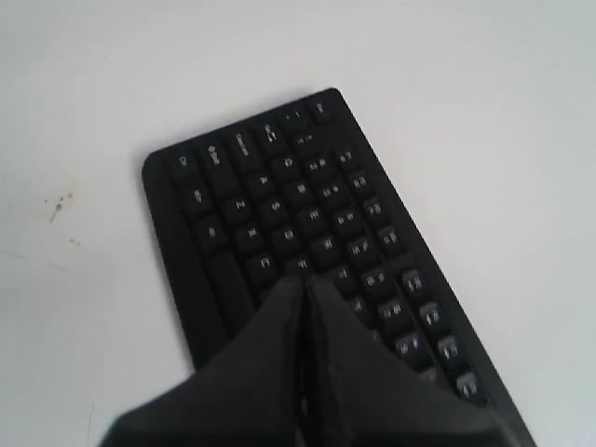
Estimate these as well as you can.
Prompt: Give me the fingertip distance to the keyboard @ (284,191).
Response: About 16.1 centimetres.

